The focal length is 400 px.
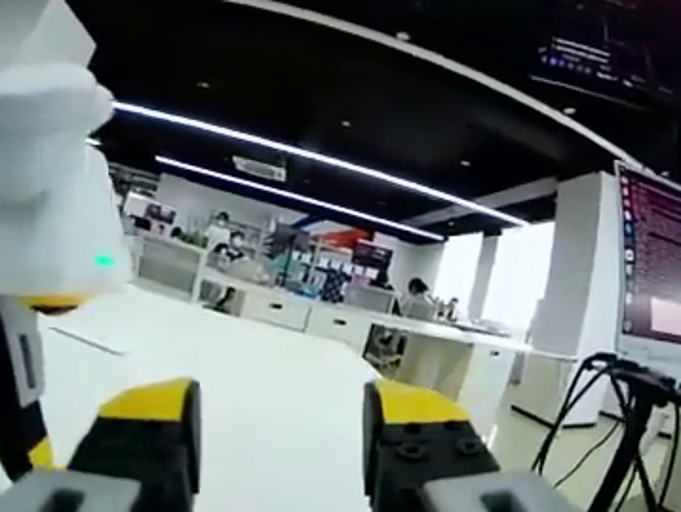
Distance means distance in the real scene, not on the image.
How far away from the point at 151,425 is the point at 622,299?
481 millimetres

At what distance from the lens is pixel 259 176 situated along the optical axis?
4744 millimetres

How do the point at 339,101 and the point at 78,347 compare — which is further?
the point at 339,101

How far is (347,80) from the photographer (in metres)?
3.309

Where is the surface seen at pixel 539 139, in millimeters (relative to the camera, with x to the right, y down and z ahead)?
(1994, -1068, 3492)

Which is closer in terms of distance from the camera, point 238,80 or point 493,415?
point 493,415

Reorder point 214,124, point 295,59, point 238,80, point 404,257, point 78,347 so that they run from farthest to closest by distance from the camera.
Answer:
point 404,257, point 214,124, point 238,80, point 295,59, point 78,347

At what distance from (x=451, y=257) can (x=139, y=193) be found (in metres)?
4.177

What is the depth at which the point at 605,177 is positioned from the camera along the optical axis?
3479 mm

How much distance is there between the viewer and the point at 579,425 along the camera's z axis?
10.836 ft

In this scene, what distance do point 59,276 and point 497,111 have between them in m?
3.709

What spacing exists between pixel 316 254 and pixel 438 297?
172.7 cm

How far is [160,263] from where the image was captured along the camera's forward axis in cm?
226.9

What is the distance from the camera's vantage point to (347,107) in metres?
3.763

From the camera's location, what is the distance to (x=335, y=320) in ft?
8.165

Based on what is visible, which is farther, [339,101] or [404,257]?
[404,257]

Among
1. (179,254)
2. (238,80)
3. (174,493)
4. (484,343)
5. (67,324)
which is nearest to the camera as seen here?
(174,493)

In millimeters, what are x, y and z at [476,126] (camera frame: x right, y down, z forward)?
(1345, -1203, 3580)

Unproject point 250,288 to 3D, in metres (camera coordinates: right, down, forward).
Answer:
(-0.588, 0.218, 2.587)

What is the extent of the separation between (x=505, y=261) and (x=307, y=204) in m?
2.776

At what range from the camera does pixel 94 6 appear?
2.536 meters

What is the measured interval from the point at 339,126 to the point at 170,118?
7.492ft

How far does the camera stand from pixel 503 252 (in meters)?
5.205
